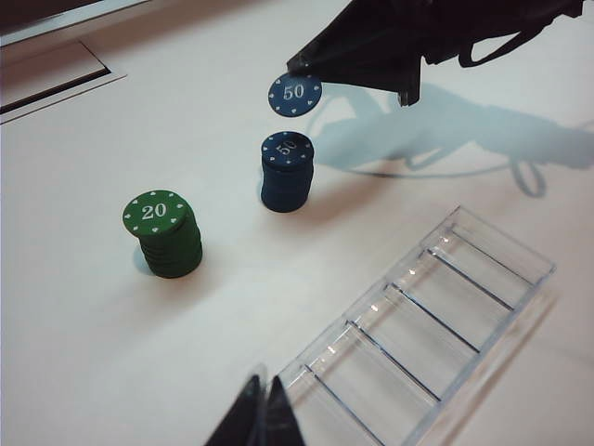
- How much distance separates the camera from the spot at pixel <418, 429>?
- 23.2 cm.
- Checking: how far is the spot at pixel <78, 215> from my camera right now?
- 33.4 cm.
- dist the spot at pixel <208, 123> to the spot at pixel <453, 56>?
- 23.0 cm.
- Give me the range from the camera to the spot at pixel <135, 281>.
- 29.4 cm.
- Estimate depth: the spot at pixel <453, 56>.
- 29.1 cm.
